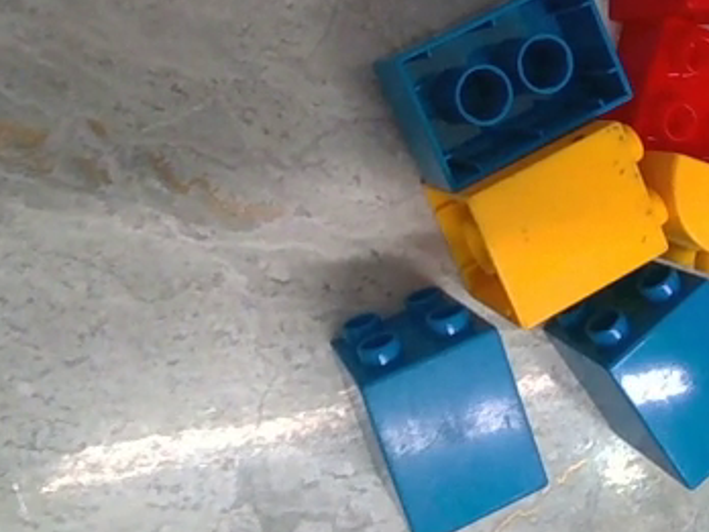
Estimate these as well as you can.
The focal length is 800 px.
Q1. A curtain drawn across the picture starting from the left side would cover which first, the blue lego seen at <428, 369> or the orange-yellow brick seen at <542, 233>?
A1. The blue lego

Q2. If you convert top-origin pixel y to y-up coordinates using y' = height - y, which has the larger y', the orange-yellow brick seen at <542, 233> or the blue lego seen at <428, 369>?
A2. The orange-yellow brick

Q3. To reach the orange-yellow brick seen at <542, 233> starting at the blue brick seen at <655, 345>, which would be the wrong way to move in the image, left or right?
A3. Right

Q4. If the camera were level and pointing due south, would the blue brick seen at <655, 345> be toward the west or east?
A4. West

